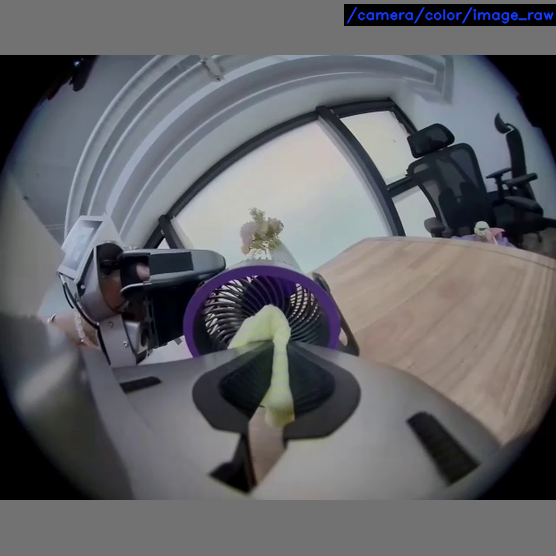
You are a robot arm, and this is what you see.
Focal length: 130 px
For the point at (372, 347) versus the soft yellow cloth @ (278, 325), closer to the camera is the soft yellow cloth @ (278, 325).
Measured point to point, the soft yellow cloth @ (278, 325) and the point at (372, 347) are 14 cm apart.
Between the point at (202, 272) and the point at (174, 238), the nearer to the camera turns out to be the point at (202, 272).
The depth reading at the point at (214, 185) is 92 cm.
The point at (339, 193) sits 85 cm from the camera.
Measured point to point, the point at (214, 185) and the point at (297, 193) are 72 cm apart.
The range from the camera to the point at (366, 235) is 91 cm.
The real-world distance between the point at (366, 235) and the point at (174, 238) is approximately 166 cm.
